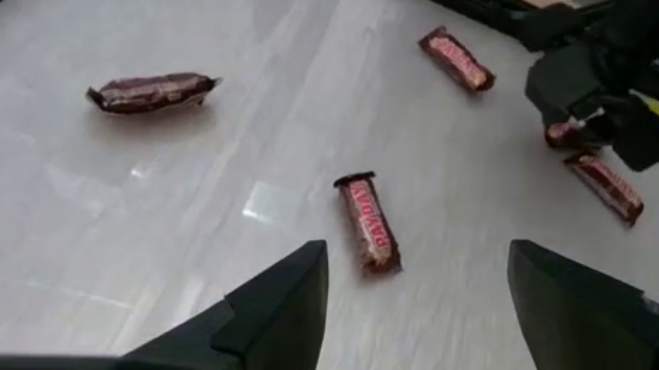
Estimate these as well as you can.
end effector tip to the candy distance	252 mm.
